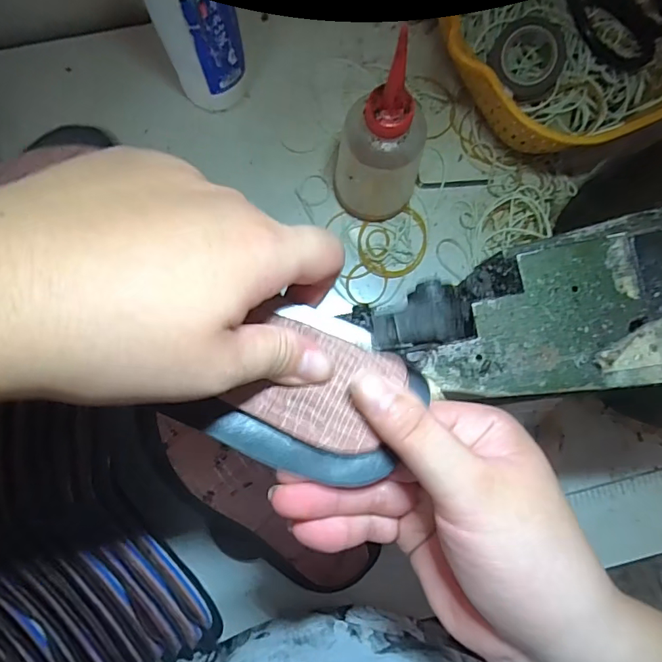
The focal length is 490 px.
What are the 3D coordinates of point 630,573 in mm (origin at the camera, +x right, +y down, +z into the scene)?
(689, 559, 1122)

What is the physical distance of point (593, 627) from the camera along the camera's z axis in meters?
0.165

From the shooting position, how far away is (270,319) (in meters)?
0.202

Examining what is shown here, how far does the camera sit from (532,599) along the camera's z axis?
0.164m

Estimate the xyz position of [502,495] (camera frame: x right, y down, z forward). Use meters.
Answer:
(0.061, 0.059, 0.175)

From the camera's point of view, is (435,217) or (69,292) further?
(435,217)

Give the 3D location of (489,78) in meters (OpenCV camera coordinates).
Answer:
(0.107, -0.170, 0.327)

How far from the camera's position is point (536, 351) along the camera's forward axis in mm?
215

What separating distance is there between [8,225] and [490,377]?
183 mm

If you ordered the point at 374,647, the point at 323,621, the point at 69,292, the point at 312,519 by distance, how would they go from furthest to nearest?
1. the point at 323,621
2. the point at 374,647
3. the point at 312,519
4. the point at 69,292

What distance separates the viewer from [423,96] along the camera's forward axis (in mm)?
413

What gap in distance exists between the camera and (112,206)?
0.142m

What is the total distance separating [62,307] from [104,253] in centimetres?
1.8

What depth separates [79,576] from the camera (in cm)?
32.6

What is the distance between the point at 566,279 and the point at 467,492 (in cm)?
10.9

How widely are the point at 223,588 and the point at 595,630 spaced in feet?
0.939

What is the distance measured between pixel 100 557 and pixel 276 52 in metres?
0.409

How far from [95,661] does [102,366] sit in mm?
303

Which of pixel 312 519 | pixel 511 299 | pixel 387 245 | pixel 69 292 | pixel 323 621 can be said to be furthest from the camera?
pixel 387 245

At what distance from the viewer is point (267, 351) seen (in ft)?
0.572

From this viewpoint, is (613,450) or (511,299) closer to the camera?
(511,299)

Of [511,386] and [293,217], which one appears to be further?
[293,217]

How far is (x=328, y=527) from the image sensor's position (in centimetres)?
19.9
